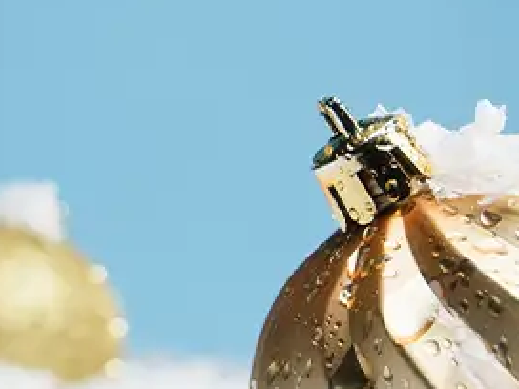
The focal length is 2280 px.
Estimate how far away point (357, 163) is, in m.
0.340
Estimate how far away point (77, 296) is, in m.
0.586
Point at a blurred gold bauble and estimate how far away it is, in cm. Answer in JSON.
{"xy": [12, 304], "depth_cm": 57.9}
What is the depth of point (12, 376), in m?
0.566
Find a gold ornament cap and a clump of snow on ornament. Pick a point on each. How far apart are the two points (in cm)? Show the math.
Gold ornament cap: pixel (369, 164), depth ≈ 34.0 cm
Clump of snow on ornament: pixel (10, 212), depth ≈ 59.9 cm
Offset in the image plane ≈ 7.3 cm
Depth offset = 59.9 - 34.0 = 25.9 cm
Total distance = √(offset in the image plane² + depth offset²) = √(7.3² + 25.9²) = 26.9 cm
